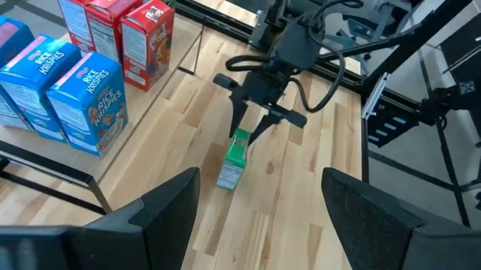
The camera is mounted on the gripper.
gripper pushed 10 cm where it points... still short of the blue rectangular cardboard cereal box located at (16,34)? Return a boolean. True
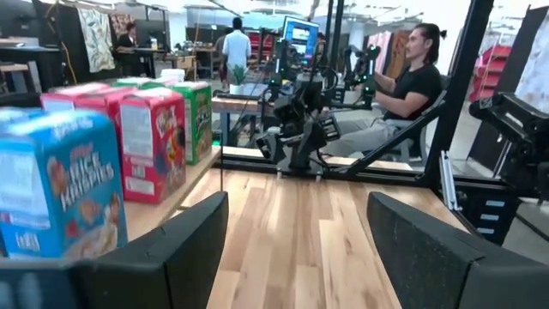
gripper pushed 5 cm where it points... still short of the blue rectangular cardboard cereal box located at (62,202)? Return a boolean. True
